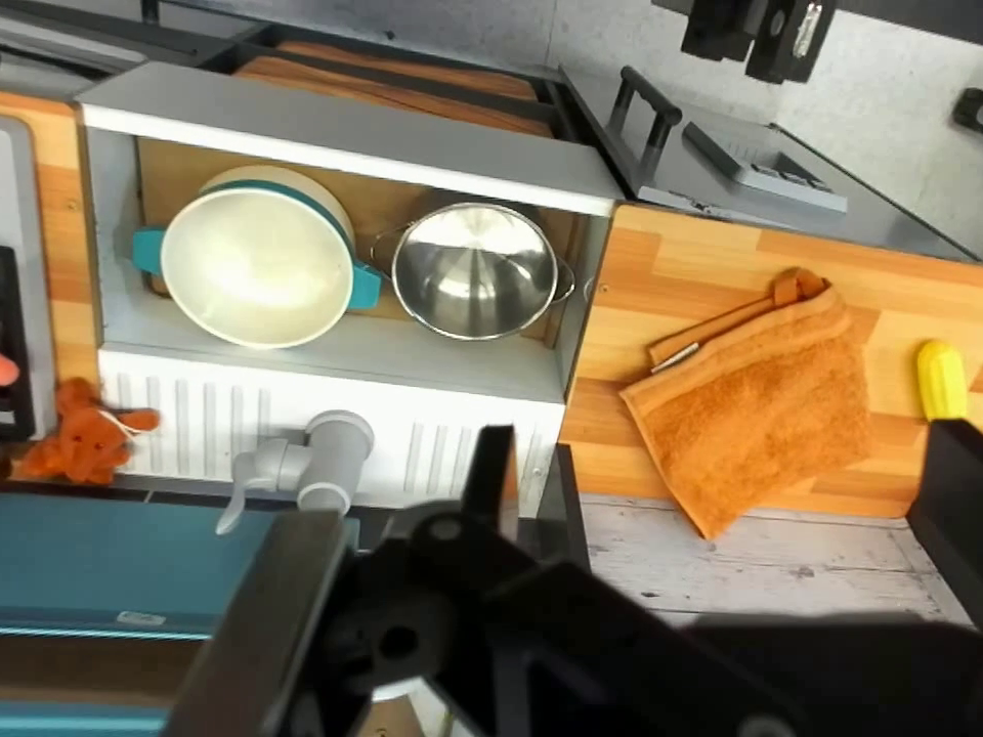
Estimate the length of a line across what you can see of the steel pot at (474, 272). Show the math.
Real size: about 12.5 cm
Edge pixels: (390, 271), (559, 271)
Apparent size = 559 - 390 = 169 px
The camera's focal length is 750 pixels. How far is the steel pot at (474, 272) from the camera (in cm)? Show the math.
Distance from the camera = focal length * real size / apparent size = 750 * 12.5 / 169 = 55.5 cm
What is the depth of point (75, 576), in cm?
45.6
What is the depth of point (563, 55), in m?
1.00
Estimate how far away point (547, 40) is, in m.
0.99
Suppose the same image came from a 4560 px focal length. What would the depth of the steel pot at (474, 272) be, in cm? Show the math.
Distance from the camera = focal length * real size / apparent size = 4560 * 12.5 / 169 = 337.3 cm
